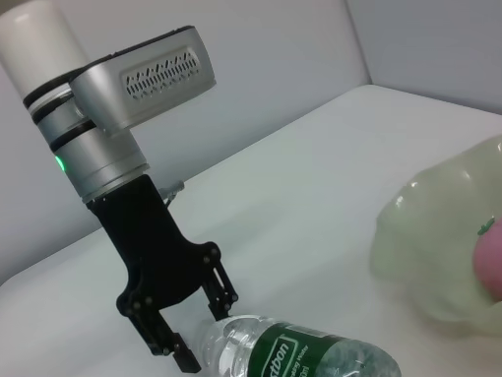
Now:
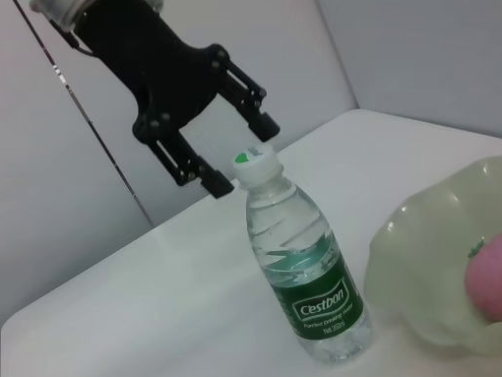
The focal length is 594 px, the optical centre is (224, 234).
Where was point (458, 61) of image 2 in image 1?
[476, 36]
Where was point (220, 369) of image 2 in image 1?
hidden
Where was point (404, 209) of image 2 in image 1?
[413, 184]
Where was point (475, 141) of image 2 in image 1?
[489, 119]
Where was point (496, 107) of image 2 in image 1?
out of view
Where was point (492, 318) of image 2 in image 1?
[499, 297]
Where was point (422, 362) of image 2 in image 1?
[425, 339]
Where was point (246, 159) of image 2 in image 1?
moved
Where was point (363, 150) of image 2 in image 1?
[374, 125]
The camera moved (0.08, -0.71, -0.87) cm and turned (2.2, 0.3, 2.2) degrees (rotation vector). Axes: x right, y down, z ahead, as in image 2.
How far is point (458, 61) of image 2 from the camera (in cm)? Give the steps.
In image 1: (476, 36)
Lens distortion: small
Without the rotation = (476, 36) rotated by (-2.2, -0.3, -2.2) degrees = (462, 52)
Shift in y = 52 - 61 = -9 px, too small to triangulate
Depth: about 63.5 cm
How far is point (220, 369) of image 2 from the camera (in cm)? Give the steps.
In image 1: hidden, so can't triangulate
Depth: about 52.4 cm
